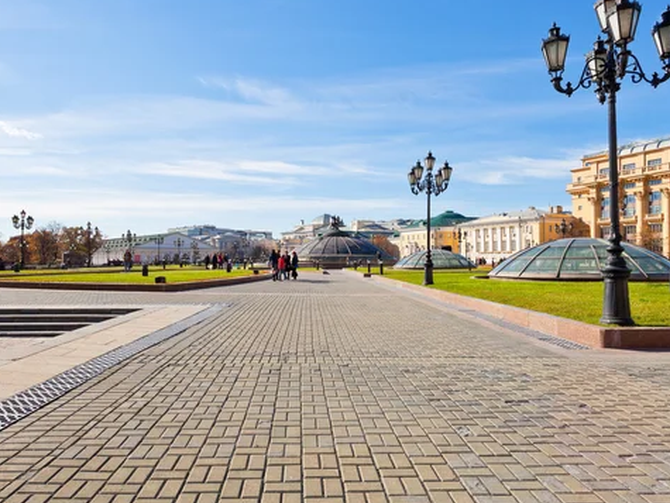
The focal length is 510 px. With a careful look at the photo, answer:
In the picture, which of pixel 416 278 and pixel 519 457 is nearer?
pixel 519 457

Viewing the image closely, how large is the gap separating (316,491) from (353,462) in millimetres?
488

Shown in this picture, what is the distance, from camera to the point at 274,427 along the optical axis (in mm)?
4225

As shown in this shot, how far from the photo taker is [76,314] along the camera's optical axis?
12547 mm

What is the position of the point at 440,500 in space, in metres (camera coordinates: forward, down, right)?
(2.97, 1.47, 0.62)

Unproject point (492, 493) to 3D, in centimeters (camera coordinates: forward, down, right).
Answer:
(307, 147, 95)

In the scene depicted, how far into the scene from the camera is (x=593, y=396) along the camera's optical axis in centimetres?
519

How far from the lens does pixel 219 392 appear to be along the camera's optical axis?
529 cm

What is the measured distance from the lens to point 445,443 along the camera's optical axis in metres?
3.89

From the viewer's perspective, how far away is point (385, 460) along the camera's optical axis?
3.57 metres

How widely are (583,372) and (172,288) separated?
1635 centimetres

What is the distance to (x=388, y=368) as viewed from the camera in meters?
6.55

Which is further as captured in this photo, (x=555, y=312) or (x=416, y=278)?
(x=416, y=278)

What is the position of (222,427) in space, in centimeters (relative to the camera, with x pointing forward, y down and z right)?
(421, 147, -94)

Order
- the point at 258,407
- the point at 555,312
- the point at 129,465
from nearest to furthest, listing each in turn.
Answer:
the point at 129,465
the point at 258,407
the point at 555,312

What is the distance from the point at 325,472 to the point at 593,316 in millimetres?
8146

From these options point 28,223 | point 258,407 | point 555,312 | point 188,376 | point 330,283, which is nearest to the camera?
point 258,407

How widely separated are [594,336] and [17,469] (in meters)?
7.70

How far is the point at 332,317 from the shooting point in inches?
475

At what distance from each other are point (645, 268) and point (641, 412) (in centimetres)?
2015

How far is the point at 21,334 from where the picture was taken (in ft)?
37.0

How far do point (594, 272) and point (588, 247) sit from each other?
182cm

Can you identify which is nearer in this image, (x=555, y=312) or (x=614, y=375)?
(x=614, y=375)
